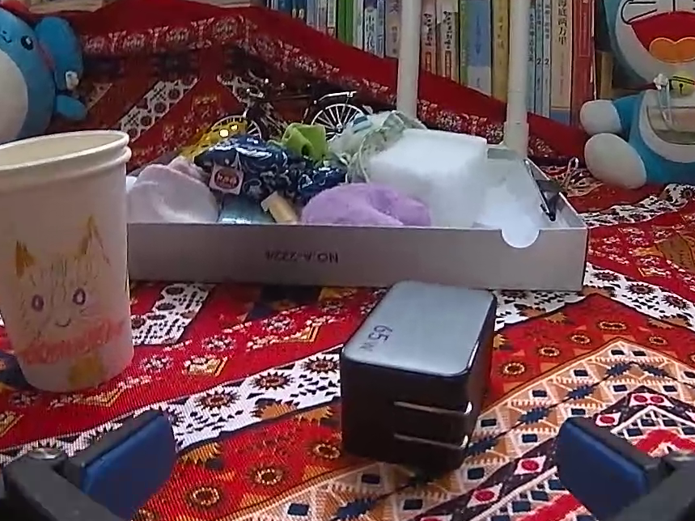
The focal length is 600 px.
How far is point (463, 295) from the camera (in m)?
0.225
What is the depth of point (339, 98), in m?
0.604
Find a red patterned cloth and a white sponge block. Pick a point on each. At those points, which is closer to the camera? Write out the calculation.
Red patterned cloth: at (690, 349), depth: about 25.1 cm
White sponge block: at (434, 167), depth: about 35.9 cm
Comparison: 25.1 < 35.9
Closer to the camera: red patterned cloth
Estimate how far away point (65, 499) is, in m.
0.071
